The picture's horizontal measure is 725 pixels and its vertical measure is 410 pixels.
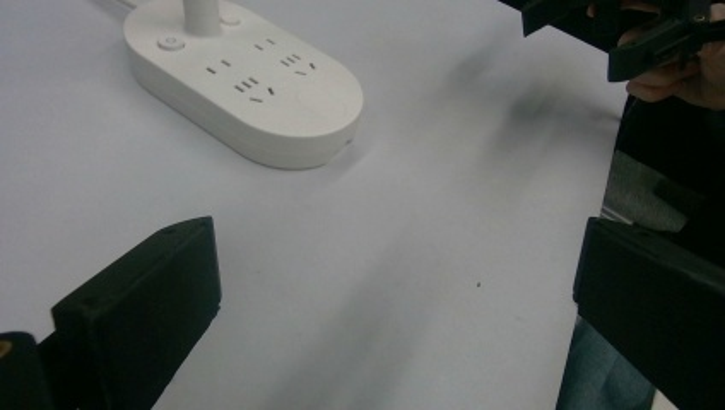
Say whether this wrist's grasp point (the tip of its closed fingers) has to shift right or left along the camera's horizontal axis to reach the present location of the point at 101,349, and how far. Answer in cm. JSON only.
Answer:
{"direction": "left", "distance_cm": 4.9}

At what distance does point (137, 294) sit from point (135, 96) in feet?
0.78

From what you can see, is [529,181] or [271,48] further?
[529,181]

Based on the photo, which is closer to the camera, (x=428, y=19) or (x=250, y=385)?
(x=250, y=385)

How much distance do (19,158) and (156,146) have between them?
68mm

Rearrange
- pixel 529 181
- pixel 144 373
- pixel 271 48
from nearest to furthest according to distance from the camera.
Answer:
pixel 144 373 → pixel 271 48 → pixel 529 181

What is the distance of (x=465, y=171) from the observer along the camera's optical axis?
0.928ft

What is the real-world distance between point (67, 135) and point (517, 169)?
31.2 centimetres

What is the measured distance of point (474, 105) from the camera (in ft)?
1.12

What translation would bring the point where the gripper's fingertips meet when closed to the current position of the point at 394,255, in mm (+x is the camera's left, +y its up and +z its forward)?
(-9, -23, 110)

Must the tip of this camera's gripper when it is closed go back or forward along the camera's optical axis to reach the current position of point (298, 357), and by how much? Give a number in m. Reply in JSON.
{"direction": "forward", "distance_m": 0.063}

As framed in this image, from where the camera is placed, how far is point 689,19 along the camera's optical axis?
21.5 centimetres

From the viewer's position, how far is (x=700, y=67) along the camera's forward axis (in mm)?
276

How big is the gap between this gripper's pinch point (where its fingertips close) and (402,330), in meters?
0.10

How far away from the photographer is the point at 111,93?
247 millimetres

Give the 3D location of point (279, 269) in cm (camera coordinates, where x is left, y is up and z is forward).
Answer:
(4.5, -3.5, 20.1)

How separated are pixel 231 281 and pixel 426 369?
0.11 metres

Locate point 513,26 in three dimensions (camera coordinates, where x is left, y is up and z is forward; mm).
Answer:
(-190, 226, 465)

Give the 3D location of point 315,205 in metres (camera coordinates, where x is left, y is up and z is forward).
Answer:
(0.029, 0.000, 0.231)

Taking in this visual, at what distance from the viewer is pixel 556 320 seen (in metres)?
0.22

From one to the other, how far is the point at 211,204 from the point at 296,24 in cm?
22.1

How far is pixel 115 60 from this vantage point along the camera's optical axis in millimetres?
267

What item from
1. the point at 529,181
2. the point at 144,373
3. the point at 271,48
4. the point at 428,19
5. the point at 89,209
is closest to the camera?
the point at 144,373

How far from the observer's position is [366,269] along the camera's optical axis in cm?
21.4

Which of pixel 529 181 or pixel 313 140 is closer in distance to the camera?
pixel 313 140

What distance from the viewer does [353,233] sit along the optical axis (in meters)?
0.23

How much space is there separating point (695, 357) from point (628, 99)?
1.467 feet
